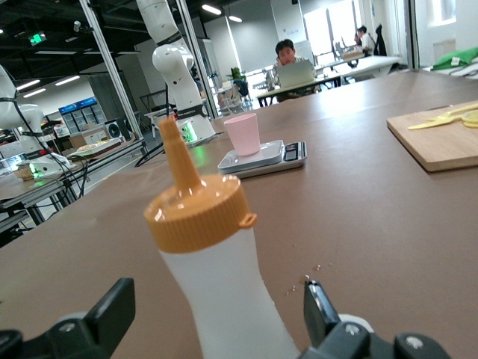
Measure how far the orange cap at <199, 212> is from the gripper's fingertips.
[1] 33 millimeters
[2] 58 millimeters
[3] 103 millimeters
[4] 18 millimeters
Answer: 2
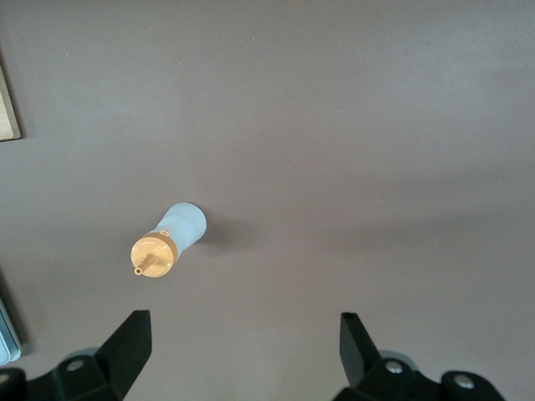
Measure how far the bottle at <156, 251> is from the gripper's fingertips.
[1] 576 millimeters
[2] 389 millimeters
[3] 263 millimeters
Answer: 3
